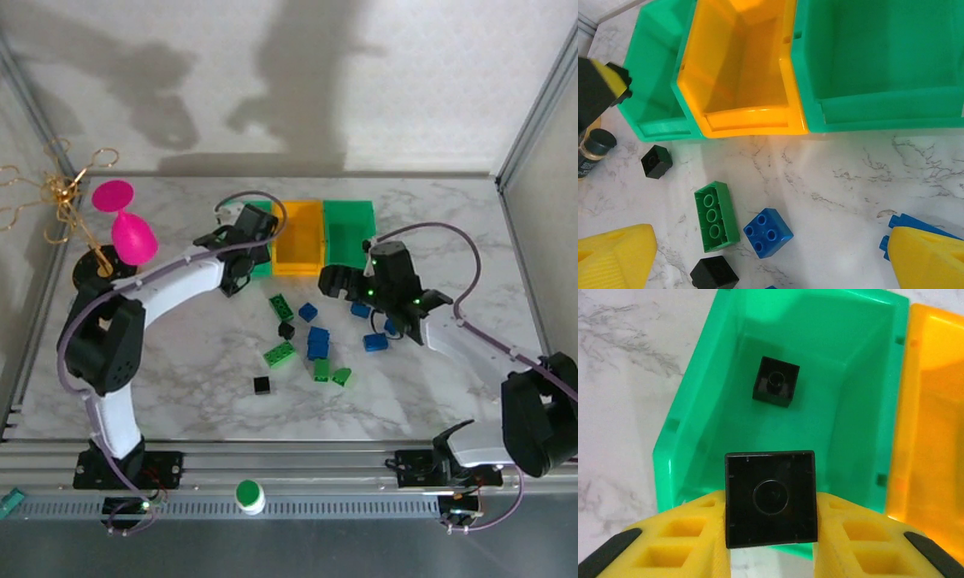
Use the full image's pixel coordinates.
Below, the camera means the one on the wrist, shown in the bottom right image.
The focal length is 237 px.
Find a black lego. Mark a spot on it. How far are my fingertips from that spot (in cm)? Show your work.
Where the fingertips would meet: at (772, 505), depth ≈ 9.5 cm
Black lego: at (771, 496), depth ≈ 8.4 cm
Forward = object depth − fingertip depth = 8.4 − 9.5 = -1.1 cm
Right of the fingertips ≈ -0.1 cm
Down from the fingertips ≈ -0.7 cm
Distance = √(forward² + right² + down²) = √((-1.1)² + (-0.1)² + (-0.7)²) = 1.3 cm
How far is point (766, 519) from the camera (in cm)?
8.2
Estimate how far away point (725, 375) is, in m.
0.17
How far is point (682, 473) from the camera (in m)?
0.14
